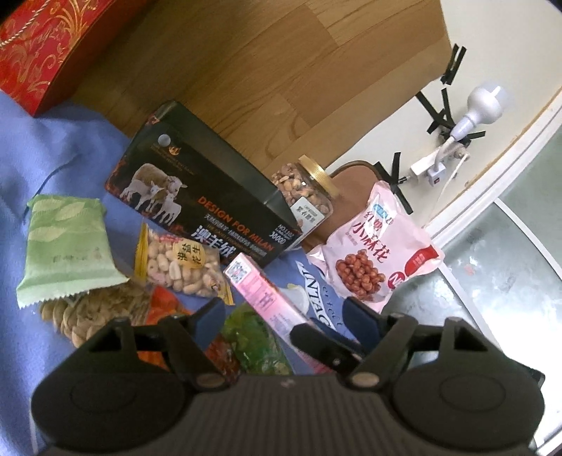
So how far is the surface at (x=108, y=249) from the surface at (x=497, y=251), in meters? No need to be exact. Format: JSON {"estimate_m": 0.83}
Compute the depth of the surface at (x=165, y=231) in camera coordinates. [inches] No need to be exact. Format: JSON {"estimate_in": 9}
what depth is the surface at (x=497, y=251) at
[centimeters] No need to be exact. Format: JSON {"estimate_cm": 57}
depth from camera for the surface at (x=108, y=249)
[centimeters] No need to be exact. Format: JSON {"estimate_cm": 12}
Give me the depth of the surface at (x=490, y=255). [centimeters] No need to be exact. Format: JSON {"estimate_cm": 58}
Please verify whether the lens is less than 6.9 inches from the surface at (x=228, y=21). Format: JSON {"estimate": false}
